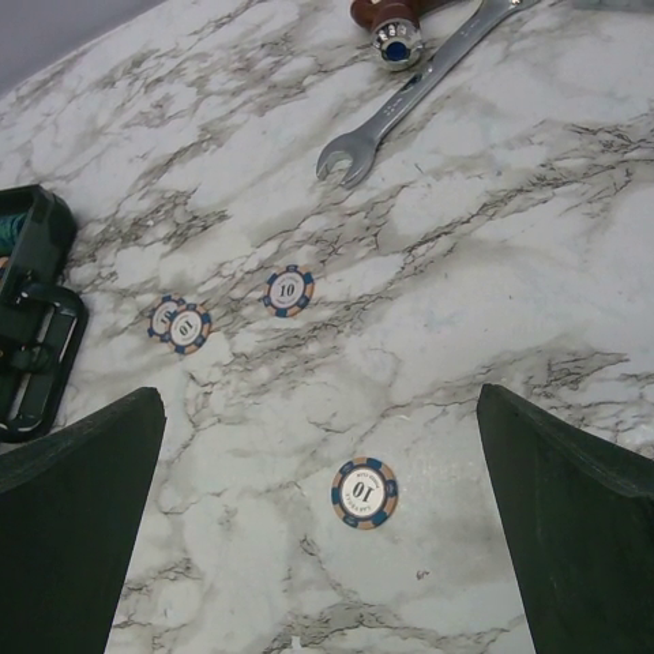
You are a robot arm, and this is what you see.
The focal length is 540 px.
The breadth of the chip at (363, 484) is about 4.0 cm.
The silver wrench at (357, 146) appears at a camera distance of 39.4 cm.
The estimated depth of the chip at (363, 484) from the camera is 30.9 cm.
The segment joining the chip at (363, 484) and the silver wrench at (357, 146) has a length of 24.0 cm.
